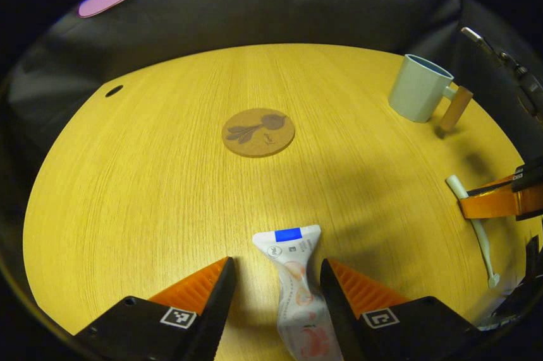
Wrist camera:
1. Suppose the gripper picks items starting from the bottom of the frame and working up. Which of the toothpaste or the cup does it pick first?
A: the cup
B: the toothpaste
B
2. Packing a shelf left to right in the order shown in the photo, does the cup go in after or before the toothpaste?
A: before
B: after
B
3. If you read the photo like a line of English text, does the cup come after or before the middle?
A: before
B: after
B
4. If this photo were flipped upside down, would the cup appear above the toothpaste?
A: no
B: yes
A
